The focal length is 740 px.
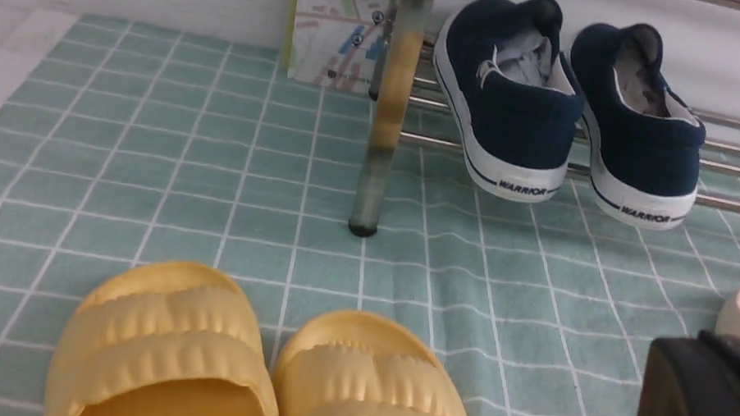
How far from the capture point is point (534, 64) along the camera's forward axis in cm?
54.8

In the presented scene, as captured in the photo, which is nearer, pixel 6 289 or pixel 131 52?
pixel 6 289

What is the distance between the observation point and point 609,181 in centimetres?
48.5

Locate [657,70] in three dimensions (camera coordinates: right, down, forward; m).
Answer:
(0.220, -0.105, 0.559)

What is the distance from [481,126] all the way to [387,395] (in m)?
0.202

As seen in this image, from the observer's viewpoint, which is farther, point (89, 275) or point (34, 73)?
point (34, 73)

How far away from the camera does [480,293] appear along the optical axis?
0.511m

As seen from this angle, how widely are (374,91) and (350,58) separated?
0.126 feet

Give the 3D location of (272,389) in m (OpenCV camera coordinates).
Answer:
(-0.050, 0.093, 0.383)

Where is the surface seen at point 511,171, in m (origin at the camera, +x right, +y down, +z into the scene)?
(0.090, -0.023, 0.466)

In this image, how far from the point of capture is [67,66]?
660 mm

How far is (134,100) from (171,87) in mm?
42

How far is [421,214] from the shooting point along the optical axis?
1.890 feet

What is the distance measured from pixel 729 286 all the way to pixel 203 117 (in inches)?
17.72

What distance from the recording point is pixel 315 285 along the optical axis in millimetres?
486

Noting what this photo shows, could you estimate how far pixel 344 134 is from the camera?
0.657 m

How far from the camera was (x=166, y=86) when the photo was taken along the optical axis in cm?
66.4

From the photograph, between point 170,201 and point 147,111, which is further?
point 147,111

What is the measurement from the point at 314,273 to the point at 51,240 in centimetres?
16.5

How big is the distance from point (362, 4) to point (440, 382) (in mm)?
411

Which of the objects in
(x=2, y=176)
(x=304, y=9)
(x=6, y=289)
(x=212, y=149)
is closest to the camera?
(x=6, y=289)

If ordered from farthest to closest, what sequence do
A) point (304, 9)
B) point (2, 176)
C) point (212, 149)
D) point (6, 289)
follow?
1. point (304, 9)
2. point (212, 149)
3. point (2, 176)
4. point (6, 289)

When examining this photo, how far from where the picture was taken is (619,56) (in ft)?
1.903
